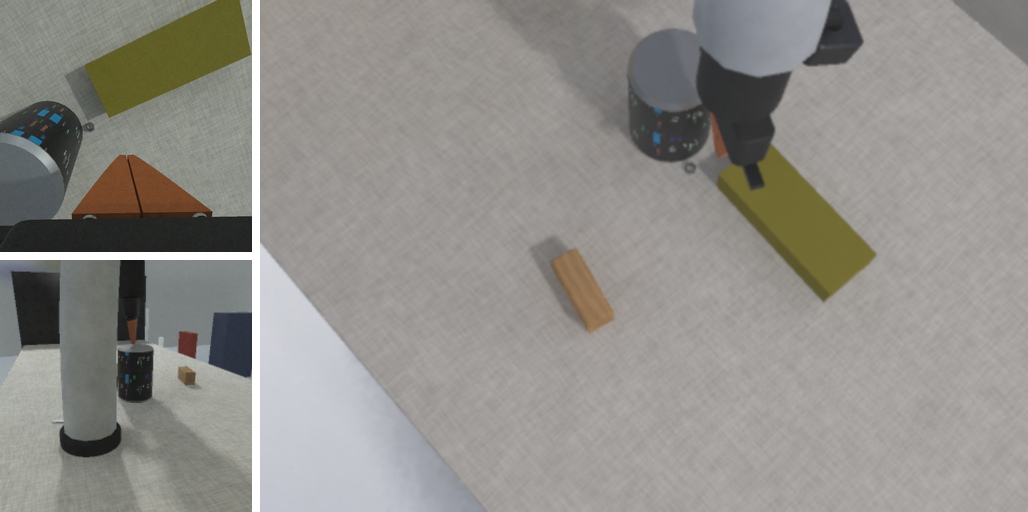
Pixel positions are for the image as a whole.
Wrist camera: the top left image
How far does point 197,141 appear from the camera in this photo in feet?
0.786

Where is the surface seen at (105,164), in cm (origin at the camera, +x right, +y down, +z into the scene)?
(-2.6, 4.7, 23.7)

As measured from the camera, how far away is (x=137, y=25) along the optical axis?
19.4cm

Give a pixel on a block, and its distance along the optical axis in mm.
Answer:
(170, 56), 179 mm

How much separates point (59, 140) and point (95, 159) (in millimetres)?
101

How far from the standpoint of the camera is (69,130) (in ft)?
0.553

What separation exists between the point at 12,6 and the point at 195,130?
23.1 cm

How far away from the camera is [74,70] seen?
0.201 metres

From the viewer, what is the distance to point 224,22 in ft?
0.576

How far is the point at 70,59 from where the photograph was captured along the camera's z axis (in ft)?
0.646

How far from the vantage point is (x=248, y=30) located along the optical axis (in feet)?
0.678

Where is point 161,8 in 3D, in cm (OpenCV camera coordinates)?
(3.3, -11.3, 19.2)

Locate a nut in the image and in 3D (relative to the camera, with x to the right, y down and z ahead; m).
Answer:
(88, 129), at (-0.044, 0.004, 0.219)

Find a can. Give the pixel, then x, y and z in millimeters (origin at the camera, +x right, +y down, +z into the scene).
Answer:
(17, 166), at (-65, 24, 110)

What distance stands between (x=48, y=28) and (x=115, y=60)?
0.077 m

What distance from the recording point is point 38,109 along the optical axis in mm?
164

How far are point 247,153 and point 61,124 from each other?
0.222 metres
